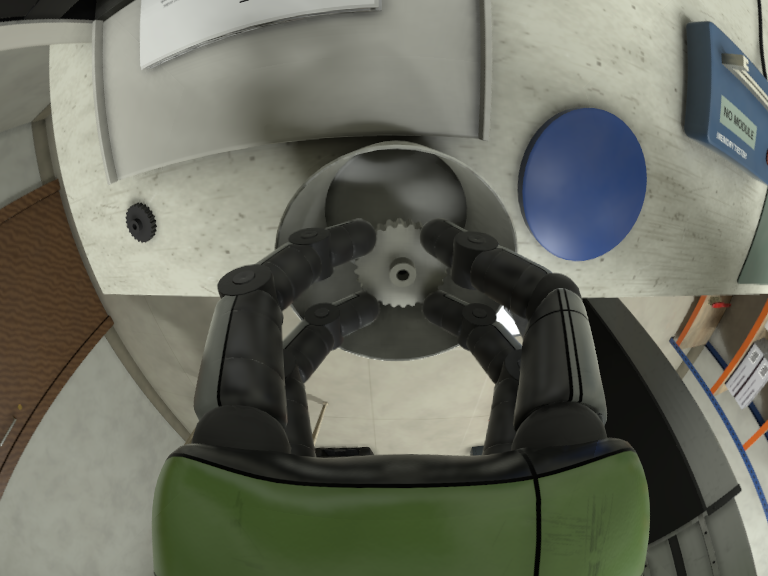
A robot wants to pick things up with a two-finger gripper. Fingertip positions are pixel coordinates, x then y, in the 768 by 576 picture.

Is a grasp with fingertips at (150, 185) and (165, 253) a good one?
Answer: No

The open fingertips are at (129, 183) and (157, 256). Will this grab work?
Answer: Yes

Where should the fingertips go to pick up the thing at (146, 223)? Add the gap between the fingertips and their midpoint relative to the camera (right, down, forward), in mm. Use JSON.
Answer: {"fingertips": [[129, 193], [155, 249]], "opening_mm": 57, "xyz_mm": [-210, -58, 193]}

